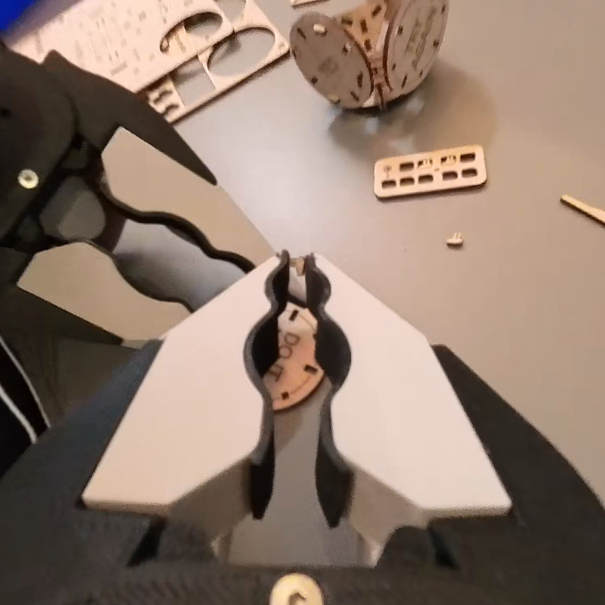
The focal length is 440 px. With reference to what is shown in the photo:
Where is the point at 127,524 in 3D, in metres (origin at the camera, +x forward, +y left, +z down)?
(0.062, 0.024, 0.031)

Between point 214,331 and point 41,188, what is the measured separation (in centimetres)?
10.1

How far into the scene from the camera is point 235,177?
10.56 inches

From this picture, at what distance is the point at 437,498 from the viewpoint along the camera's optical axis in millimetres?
66

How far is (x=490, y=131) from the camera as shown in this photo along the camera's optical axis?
229mm

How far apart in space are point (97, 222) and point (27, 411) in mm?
118

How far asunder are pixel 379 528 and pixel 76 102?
0.550 ft

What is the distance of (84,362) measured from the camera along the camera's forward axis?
241 mm

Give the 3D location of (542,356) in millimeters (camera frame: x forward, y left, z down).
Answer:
(177, -95, 21)

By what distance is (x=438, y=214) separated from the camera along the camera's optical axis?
217 mm

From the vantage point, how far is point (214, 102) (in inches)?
12.01

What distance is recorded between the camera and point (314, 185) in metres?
0.25

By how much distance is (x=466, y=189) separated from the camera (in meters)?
0.22

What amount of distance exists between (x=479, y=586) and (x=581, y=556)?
0.68 inches

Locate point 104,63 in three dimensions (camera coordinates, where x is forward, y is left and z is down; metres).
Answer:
(0.352, 0.159, -0.193)

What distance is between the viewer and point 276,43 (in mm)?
305
